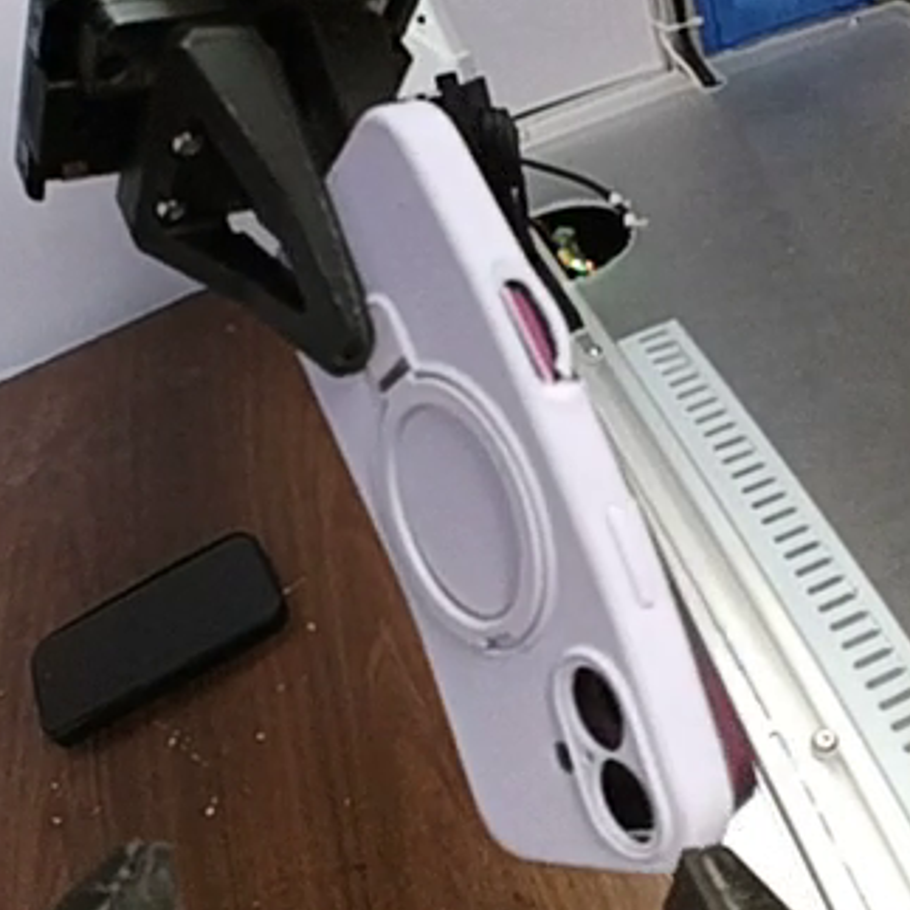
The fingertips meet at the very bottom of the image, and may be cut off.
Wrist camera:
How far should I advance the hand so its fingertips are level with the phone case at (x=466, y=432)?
95 mm
